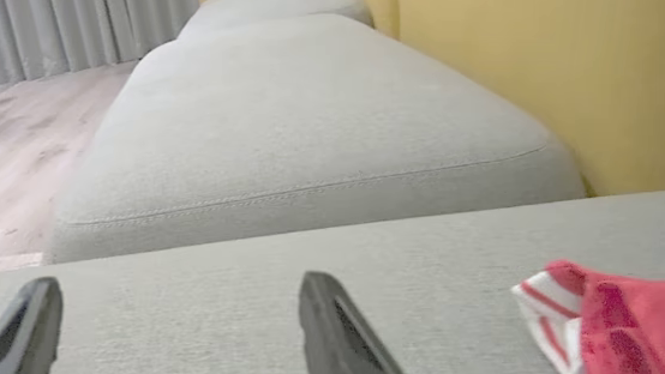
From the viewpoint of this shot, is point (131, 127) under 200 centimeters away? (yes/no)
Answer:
yes
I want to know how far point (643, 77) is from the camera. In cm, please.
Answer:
about 59.6 centimeters
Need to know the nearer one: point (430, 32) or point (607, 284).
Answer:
point (607, 284)
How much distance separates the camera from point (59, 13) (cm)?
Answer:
about 331.0 centimeters
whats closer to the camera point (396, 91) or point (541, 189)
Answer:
point (541, 189)
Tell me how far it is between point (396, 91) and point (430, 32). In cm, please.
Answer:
about 53.7 centimeters
